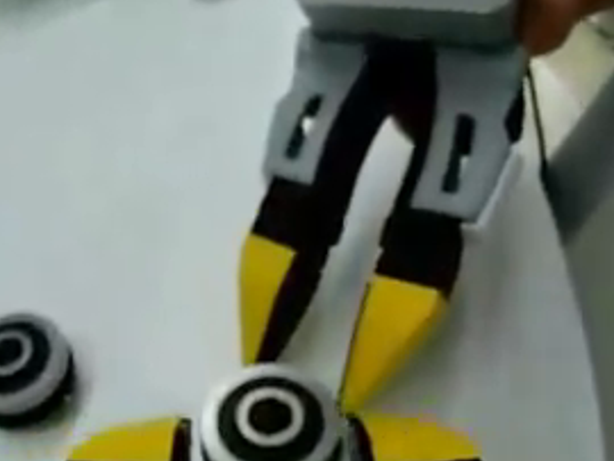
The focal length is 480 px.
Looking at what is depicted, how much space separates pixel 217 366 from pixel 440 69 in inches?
5.08

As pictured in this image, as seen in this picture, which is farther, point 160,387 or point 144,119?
point 144,119

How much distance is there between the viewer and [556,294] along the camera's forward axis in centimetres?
20.0

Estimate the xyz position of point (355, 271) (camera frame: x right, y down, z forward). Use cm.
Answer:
(2.1, 1.8, 20.7)

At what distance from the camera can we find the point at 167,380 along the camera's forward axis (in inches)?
6.36

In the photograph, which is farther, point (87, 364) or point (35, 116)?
point (35, 116)

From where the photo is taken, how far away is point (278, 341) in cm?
16.4

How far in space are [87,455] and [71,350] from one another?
0.092 metres

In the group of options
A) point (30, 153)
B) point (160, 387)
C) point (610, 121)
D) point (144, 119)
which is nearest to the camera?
point (160, 387)

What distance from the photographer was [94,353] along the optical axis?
0.167m

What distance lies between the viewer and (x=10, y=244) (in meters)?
0.207

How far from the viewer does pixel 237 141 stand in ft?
0.931

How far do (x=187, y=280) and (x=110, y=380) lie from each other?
2.21 inches

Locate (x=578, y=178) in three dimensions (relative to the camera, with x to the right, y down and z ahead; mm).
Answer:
(163, -28, 256)

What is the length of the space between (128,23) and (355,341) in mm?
474

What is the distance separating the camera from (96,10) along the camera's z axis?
1.737 ft

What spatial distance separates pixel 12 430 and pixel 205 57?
13.21 inches

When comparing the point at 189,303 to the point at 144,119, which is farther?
the point at 144,119

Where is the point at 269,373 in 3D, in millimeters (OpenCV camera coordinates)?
(-11, 44, 145)

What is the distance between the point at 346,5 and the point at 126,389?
0.495ft

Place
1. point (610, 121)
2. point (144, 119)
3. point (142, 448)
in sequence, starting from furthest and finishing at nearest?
1. point (144, 119)
2. point (610, 121)
3. point (142, 448)

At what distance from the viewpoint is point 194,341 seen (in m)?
0.175

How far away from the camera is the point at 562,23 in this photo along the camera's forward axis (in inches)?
7.33
